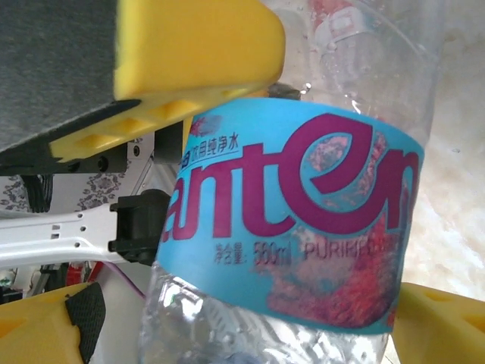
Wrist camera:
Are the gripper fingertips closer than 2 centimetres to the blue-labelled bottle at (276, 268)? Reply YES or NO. NO
